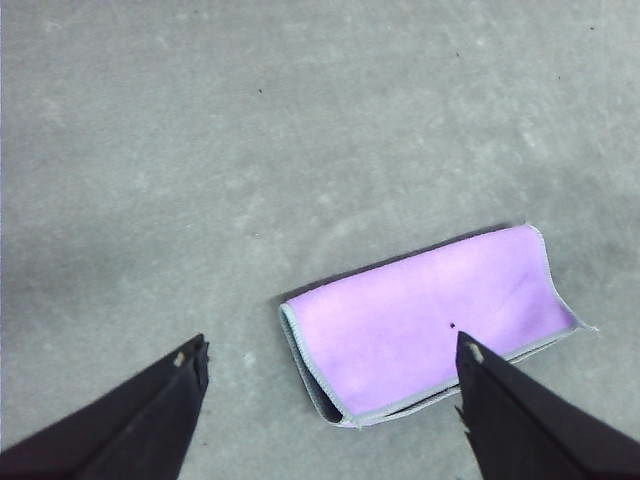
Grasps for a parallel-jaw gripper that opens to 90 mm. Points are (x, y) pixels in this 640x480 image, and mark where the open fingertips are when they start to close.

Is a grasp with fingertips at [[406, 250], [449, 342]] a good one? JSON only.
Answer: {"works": true}

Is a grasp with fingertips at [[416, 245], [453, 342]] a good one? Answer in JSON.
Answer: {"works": true}

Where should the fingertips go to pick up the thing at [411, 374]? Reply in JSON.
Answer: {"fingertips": [[410, 247], [449, 346]]}

